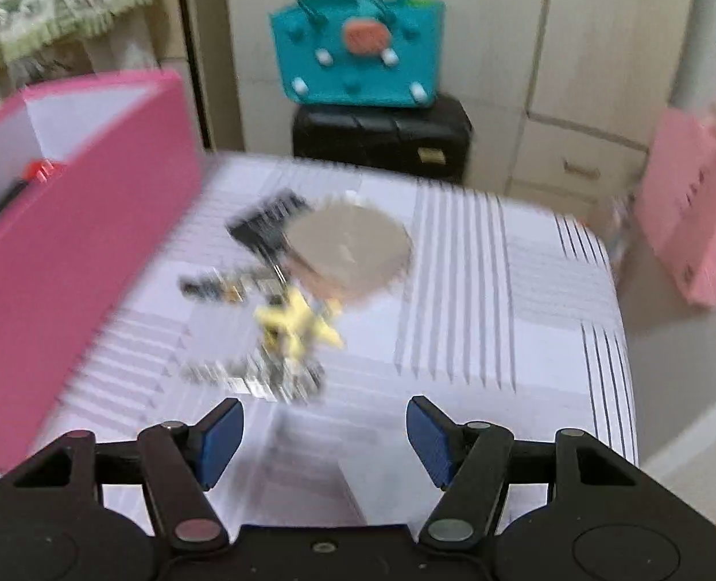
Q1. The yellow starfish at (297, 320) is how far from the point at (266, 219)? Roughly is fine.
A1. ~11 centimetres

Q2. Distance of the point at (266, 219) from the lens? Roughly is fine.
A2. I'd estimate 32 centimetres.

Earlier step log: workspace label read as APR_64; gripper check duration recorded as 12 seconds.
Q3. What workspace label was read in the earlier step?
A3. The workspace label was read as APR_64.

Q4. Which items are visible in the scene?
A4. The scene contains a covered table, a round flat object, a star-shaped item, other small items, an open box, a case, a bag and cabinets with drawers.

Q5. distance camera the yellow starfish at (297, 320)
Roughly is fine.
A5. I'd say 24 centimetres.

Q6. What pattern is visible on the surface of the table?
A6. The surface of the table bears groups of dark parallel stripes on a pale background.

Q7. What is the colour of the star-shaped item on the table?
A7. The star-shaped item is yellow.

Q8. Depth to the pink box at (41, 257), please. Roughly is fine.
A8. I'd say 18 centimetres.

